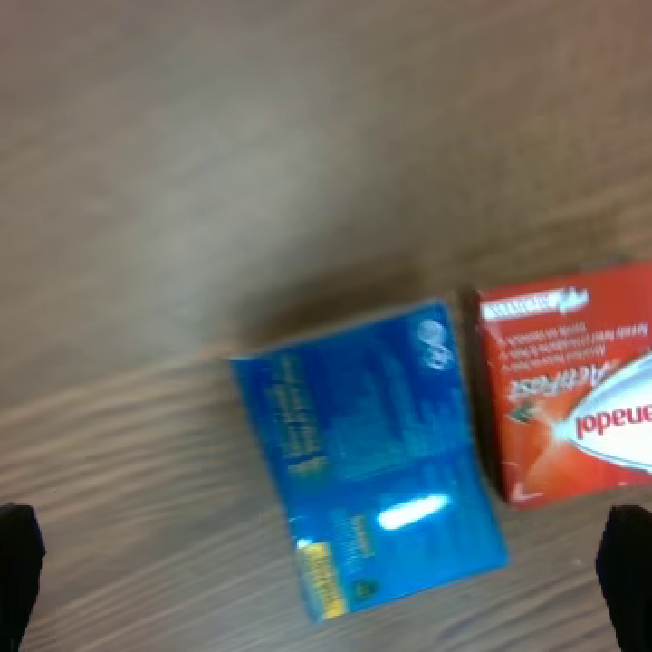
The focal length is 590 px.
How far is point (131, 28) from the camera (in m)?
0.221
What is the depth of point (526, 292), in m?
0.212
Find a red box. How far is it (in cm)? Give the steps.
Position in the image: (573, 326)
Opposite edges: (567, 277), (598, 490)
Size in the image = √((598 - 567)² + (490 - 277)²) = 215 px
Physical size ≈ 8.4 cm
Distance = focal length × physical size / size in the image = 590 × 8.4 / 215 = 23.1 cm
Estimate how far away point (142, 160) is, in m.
0.229
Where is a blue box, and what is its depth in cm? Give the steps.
Position in the image: (355, 392)
Opposite edges: (277, 490), (470, 434)
Size in the image = √((470 - 277)² + (490 - 434)²) = 201 px
Physical size ≈ 7.5 cm
Distance = focal length × physical size / size in the image = 590 × 7.5 / 201 = 22.0 cm
